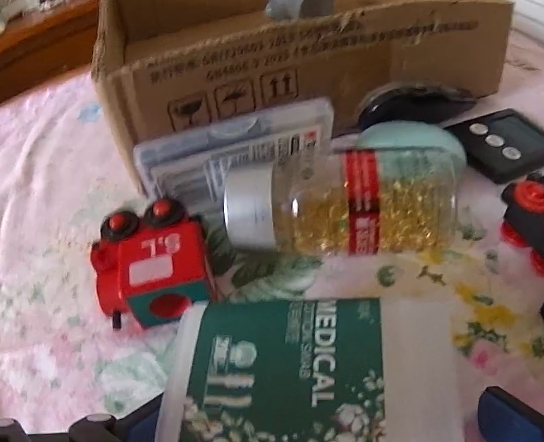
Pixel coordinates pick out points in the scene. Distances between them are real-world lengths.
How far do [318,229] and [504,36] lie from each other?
0.645ft

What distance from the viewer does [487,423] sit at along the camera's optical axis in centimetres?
11.3

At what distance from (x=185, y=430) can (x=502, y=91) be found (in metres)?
0.308

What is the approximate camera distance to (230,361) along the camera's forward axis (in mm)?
121

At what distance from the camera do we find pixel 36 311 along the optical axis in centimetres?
19.6

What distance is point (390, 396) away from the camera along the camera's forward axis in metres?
0.105

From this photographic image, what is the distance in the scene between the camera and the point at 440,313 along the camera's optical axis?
121 mm

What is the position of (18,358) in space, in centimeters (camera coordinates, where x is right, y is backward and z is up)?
(-12.1, -17.8, -5.8)

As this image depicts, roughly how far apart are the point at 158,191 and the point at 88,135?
0.495ft

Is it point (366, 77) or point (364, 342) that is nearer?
point (364, 342)

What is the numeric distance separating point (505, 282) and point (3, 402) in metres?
0.231

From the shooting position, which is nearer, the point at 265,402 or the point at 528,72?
the point at 265,402

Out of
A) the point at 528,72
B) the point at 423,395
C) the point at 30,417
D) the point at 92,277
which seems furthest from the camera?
the point at 528,72

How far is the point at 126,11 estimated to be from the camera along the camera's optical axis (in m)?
0.377

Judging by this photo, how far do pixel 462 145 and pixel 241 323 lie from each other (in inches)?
6.81

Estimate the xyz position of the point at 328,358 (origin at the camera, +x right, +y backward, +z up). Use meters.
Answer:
(0.015, -0.116, -0.037)

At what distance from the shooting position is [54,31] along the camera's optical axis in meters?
0.920

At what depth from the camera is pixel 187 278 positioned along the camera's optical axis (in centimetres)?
16.5

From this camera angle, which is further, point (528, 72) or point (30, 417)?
point (528, 72)

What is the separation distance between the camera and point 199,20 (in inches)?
16.22

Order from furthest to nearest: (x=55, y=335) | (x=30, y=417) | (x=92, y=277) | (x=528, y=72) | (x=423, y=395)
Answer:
(x=528, y=72), (x=92, y=277), (x=55, y=335), (x=30, y=417), (x=423, y=395)

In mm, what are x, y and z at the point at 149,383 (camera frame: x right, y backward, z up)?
(-50, -163, -62)

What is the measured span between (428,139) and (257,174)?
0.096 metres
